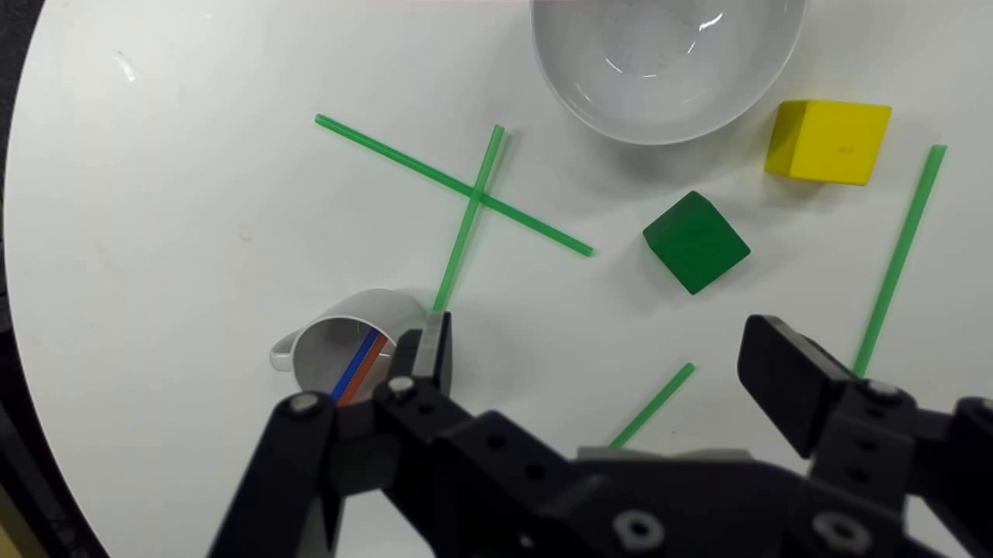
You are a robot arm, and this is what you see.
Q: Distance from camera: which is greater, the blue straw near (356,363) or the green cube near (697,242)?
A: blue straw
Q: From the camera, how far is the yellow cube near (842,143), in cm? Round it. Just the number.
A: 34
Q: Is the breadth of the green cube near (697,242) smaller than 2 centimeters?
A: No
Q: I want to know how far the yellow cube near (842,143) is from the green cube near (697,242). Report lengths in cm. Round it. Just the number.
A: 10
